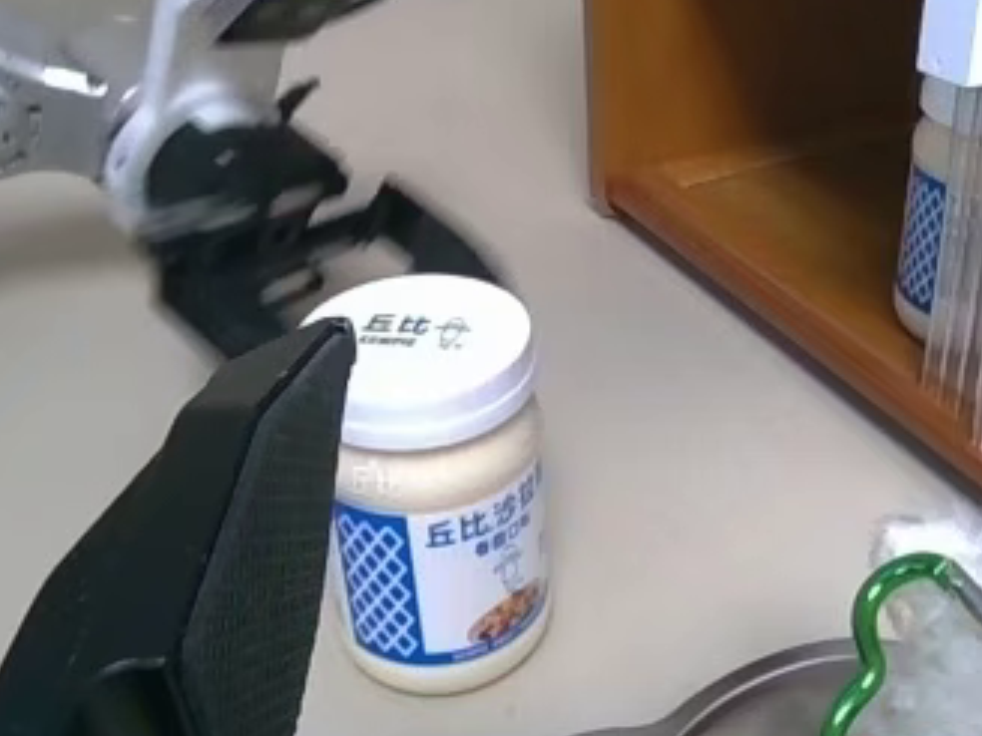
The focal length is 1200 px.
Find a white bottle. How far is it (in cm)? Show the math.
Pixel: (441, 566)
Opposite edges: (417, 275), (449, 693)
Apparent size = sqrt((449 - 417)^2 + (693 - 275)^2) = 419 px
Actual size: about 10.4 cm
Depth = focal length * actual size / apparent size = 1200 * 10.4 / 419 = 29.8 cm
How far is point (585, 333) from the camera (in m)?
0.444
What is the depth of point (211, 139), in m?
0.377
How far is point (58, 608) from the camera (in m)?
0.071
